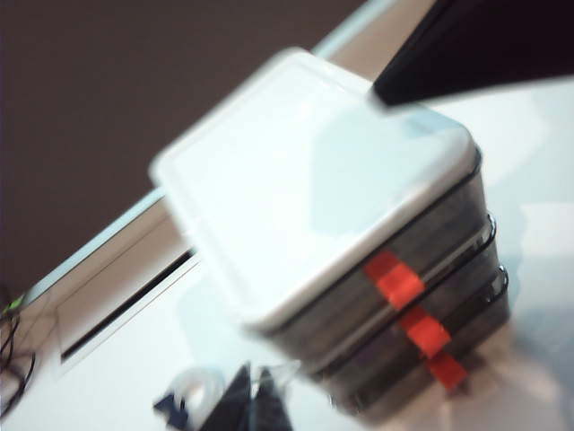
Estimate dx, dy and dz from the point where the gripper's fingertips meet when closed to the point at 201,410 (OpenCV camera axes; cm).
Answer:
(-6.3, 11.3, 22.4)

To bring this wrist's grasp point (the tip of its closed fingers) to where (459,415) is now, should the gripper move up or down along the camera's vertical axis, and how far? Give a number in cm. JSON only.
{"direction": "down", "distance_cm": 8.2}

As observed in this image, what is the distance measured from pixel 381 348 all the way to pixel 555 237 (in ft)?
0.544

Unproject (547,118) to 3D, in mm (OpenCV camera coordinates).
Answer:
(213, -82, 344)

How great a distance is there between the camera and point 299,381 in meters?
0.301

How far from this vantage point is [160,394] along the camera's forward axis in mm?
349

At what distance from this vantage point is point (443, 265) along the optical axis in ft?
0.620

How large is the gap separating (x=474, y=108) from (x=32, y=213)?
0.498 m

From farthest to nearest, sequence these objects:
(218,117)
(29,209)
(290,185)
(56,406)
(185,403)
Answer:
(29,209) → (56,406) → (185,403) → (218,117) → (290,185)

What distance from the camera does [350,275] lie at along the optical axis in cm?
15.9

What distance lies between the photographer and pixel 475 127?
37.3 centimetres

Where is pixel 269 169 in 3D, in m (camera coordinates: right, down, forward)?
(-0.013, -0.024, 0.208)

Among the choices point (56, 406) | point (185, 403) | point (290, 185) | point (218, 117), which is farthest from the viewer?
point (56, 406)

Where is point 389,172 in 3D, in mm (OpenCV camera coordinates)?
(40, -18, 169)

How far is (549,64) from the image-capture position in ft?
0.425

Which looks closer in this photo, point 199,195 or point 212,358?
point 199,195

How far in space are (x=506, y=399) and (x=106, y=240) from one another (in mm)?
469

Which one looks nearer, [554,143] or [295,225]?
[295,225]

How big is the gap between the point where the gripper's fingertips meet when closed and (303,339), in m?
0.079

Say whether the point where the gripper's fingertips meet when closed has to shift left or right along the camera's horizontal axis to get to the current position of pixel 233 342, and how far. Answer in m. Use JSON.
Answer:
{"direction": "left", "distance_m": 0.043}

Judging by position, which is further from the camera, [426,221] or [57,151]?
[57,151]

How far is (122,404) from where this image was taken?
1.179 ft

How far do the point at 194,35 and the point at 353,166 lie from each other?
1.134 feet

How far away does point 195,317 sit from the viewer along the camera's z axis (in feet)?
1.256

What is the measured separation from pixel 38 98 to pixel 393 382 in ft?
1.377

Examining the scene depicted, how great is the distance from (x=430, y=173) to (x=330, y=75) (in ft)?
0.326

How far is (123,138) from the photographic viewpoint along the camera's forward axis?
48.0 centimetres
